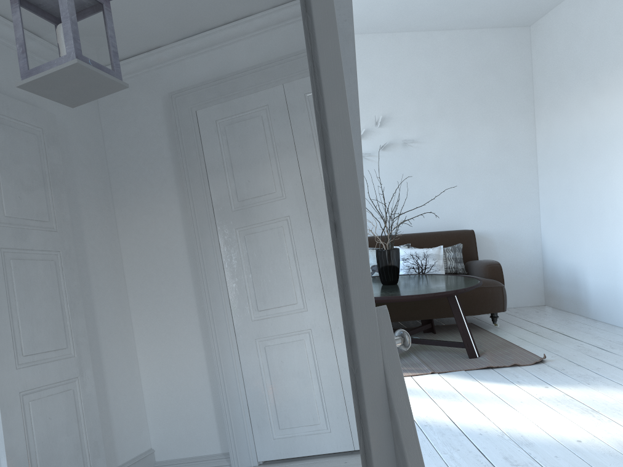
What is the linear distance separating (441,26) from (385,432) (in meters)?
5.30

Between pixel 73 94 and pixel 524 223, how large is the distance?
18.3 ft

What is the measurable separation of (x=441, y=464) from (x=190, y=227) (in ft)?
6.56

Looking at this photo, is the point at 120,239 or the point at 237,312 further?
the point at 237,312

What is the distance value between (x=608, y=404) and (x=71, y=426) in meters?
2.91

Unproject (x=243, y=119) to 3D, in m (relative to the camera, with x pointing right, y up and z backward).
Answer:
(-0.07, 0.13, -0.60)

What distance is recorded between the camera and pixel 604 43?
4.34 meters

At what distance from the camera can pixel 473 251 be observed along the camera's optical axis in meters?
5.21

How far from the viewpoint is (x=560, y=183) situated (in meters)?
5.12

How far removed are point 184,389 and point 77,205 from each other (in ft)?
0.65

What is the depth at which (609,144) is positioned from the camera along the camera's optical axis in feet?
14.3

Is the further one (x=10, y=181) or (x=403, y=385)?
(x=403, y=385)

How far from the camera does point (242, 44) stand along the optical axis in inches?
24.1

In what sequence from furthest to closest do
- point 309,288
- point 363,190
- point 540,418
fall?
1. point 540,418
2. point 363,190
3. point 309,288

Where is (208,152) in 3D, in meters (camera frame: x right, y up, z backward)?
(-0.11, 0.08, -0.57)

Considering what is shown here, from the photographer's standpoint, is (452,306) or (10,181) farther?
(452,306)

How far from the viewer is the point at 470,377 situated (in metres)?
3.31

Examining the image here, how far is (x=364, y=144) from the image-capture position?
5.39m

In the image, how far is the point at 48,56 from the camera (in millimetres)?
480

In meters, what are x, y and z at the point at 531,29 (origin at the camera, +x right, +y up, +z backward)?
(2.19, 2.03, -5.47)

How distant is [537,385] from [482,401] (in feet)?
1.37

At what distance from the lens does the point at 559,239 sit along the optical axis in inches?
204

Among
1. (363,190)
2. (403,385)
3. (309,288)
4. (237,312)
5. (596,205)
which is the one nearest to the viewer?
(237,312)
